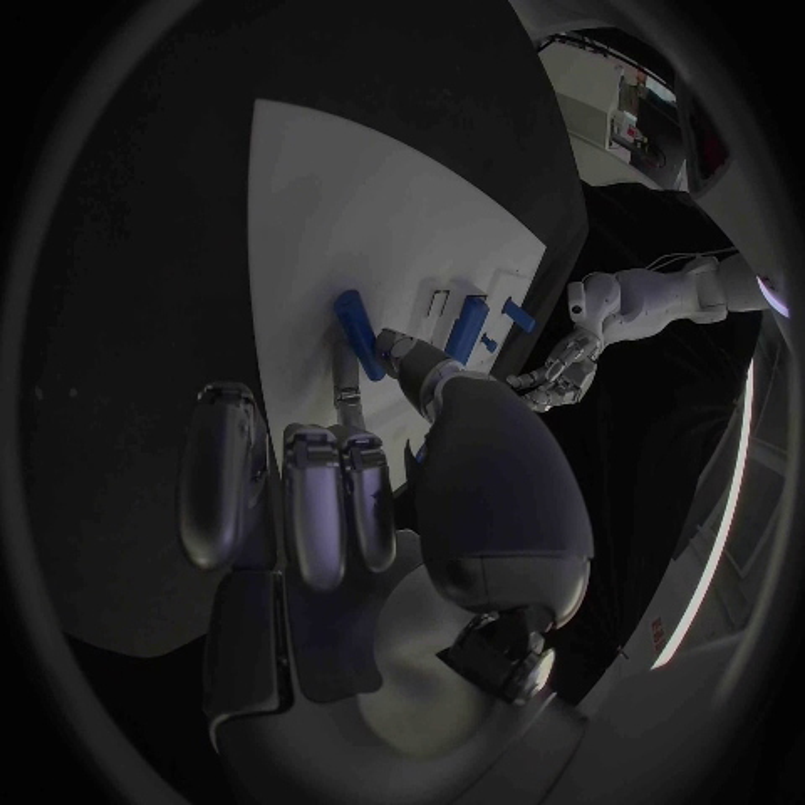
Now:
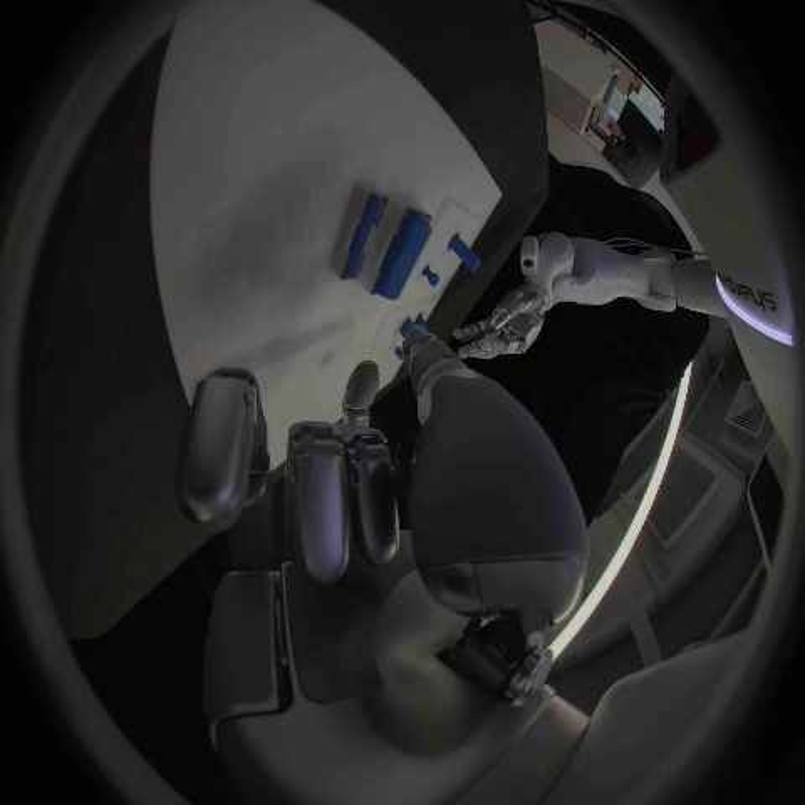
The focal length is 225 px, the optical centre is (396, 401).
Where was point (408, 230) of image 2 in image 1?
[467, 312]
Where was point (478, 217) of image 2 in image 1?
[526, 276]
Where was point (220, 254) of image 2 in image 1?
[313, 359]
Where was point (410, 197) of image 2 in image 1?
[467, 281]
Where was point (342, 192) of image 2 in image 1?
[410, 293]
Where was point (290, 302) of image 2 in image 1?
[370, 390]
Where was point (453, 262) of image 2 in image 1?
[507, 324]
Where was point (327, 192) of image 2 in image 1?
[398, 296]
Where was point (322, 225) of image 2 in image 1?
[395, 324]
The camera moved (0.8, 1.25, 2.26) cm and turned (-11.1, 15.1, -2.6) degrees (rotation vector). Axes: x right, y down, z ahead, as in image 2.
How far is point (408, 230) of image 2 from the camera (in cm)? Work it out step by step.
Match in image 1: (467, 312)
Lens distortion: too large to triangulate
Estimated depth: about 15.1 cm
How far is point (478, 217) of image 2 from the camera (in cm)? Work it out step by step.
Match in image 1: (526, 276)
Lens distortion: too large to triangulate
Estimated depth: about 27.1 cm
